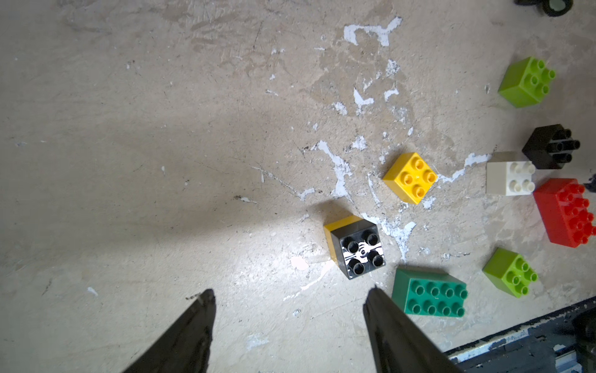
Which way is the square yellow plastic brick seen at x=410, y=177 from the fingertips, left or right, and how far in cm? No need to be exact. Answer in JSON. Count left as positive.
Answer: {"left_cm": -10}
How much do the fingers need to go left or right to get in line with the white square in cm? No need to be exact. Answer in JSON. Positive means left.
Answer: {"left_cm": -21}
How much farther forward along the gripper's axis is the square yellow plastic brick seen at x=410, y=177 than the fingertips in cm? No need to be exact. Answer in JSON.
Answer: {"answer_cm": 10}
